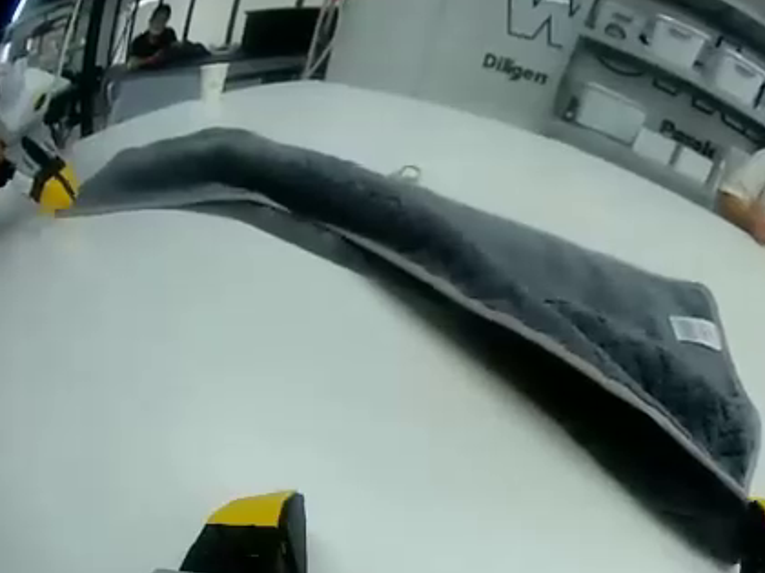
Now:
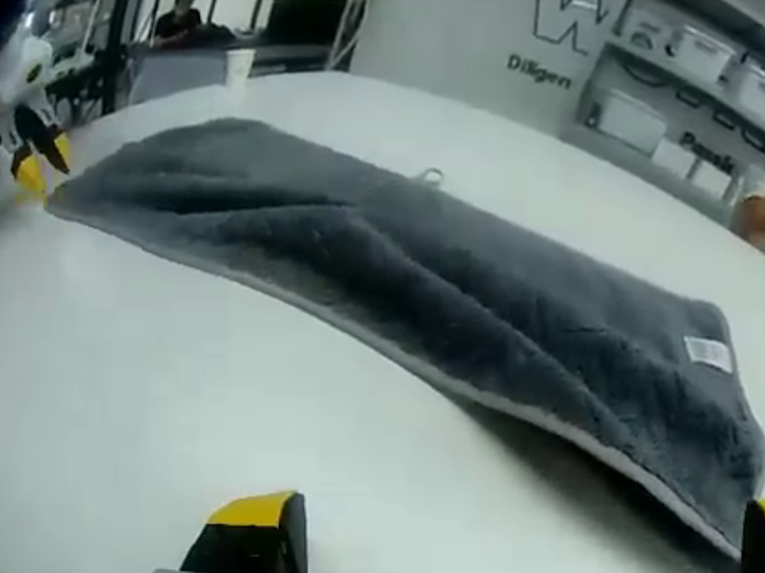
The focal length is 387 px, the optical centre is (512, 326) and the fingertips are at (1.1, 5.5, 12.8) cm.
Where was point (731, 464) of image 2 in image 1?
[720, 440]
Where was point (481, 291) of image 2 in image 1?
[464, 278]
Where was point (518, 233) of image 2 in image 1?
[498, 224]
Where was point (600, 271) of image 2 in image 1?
[584, 257]
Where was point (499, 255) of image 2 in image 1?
[480, 244]
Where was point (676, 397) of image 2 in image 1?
[660, 372]
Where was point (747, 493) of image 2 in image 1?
[739, 470]
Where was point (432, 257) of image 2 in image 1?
[415, 248]
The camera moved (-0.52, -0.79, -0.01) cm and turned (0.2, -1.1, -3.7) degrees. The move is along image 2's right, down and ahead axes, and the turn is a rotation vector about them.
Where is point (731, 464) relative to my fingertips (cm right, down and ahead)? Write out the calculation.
Match in image 1: (720, 440)
Lens distortion: too large to triangulate
Depth ≈ 21.0 cm
Right of the camera ≈ 14.2 cm
Down from the camera ≈ 9.0 cm
Offset = (right, down, depth) − fingertips = (14.2, 9.0, 21.0) − (1.1, 5.5, 12.8) = (13.1, 3.5, 8.2) cm
Between the fingers? no
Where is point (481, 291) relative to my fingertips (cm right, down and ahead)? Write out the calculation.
Match in image 1: (464, 278)
Lens distortion: too large to triangulate
Depth ≈ 24.2 cm
Right of the camera = (x − centre x) × depth ÷ focal length = (481 − 512) × 24.2 ÷ 387 = -1.9 cm
Down from the camera = (y − centre y) × depth ÷ focal length = (291 − 326) × 24.2 ÷ 387 = -2.2 cm
Offset = (right, down, depth) − fingertips = (-1.9, -2.2, 24.2) − (1.1, 5.5, 12.8) = (-3.0, -7.7, 11.4) cm
Between the fingers? no
